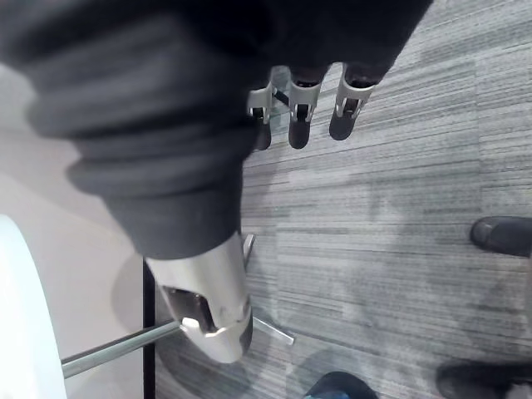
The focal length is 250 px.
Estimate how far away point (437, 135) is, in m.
0.523
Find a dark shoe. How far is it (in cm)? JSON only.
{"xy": [504, 235], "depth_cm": 43.4}
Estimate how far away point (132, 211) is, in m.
0.058
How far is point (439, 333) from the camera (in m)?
0.495
